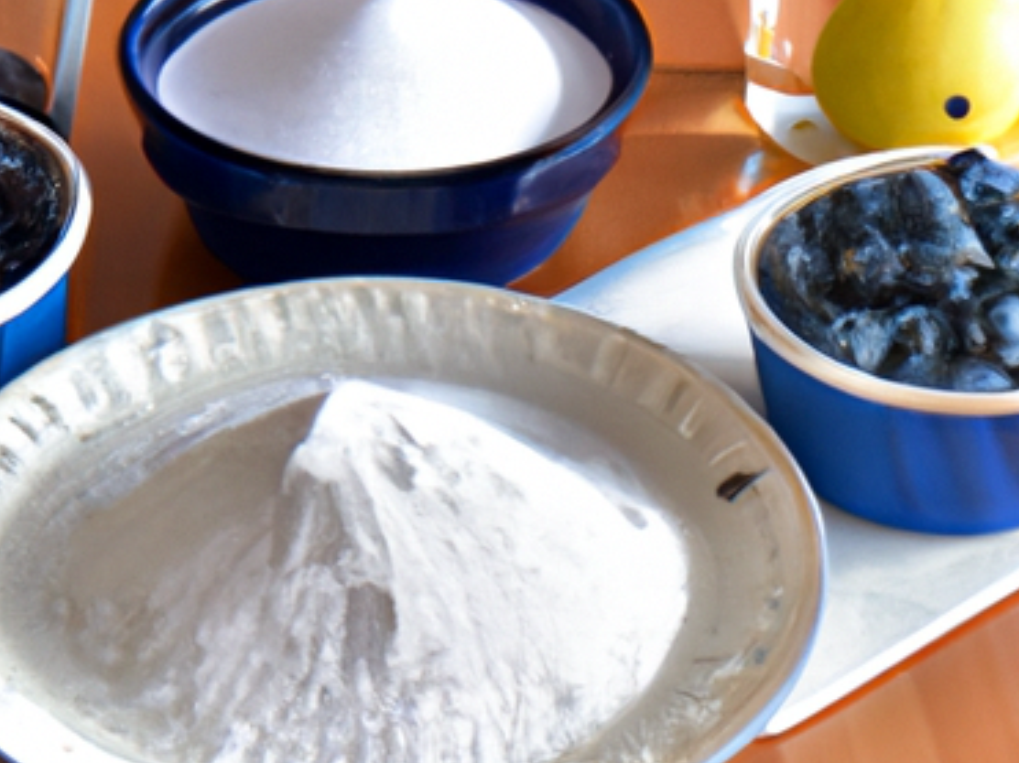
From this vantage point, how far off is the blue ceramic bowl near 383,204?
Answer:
77.5 cm
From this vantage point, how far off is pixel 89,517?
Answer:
72.9 cm
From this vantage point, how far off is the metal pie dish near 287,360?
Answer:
77.7 cm
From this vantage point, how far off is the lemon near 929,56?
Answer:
85.8 cm
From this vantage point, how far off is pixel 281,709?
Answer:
67.7 cm
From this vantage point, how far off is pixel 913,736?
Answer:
70.5 cm
